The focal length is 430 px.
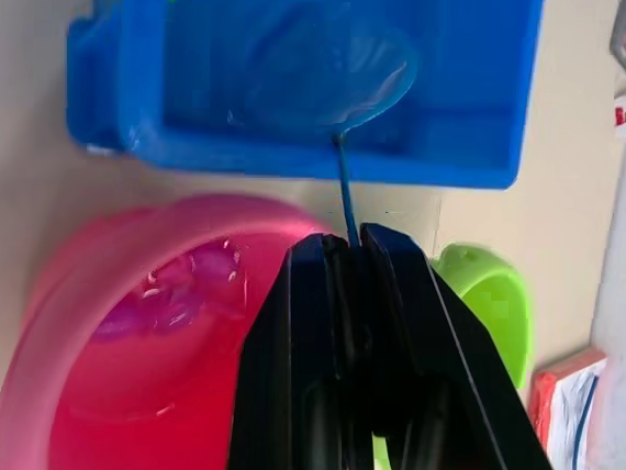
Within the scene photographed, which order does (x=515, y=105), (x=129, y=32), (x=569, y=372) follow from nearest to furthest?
(x=129, y=32) → (x=515, y=105) → (x=569, y=372)

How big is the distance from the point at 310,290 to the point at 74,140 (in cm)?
14.5

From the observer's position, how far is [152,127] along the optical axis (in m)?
0.114

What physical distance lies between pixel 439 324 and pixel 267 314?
0.085 ft

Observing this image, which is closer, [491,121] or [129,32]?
[129,32]

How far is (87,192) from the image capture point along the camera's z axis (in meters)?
0.175

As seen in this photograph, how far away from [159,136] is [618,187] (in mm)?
651

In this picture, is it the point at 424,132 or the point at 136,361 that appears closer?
the point at 136,361

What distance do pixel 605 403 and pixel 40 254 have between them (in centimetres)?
75.6

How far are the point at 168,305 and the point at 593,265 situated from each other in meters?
0.545

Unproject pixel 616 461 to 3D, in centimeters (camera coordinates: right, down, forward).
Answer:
(44.9, 33.5, 63.2)

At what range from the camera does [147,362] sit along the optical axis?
0.191 meters

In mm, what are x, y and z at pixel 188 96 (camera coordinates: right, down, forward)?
(-53, -59, 180)

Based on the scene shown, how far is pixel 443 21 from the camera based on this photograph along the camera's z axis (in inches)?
9.86

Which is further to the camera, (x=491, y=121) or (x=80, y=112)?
(x=491, y=121)

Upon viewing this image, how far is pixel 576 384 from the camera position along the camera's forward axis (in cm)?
54.0

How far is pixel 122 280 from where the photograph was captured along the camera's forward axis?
112mm

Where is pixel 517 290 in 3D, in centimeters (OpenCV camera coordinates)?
(11.7, 3.2, 24.4)

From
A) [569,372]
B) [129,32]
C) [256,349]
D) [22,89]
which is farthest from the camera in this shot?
[569,372]

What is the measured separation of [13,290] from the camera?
166 mm

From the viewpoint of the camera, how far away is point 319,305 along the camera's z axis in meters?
0.065

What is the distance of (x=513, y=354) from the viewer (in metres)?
0.264
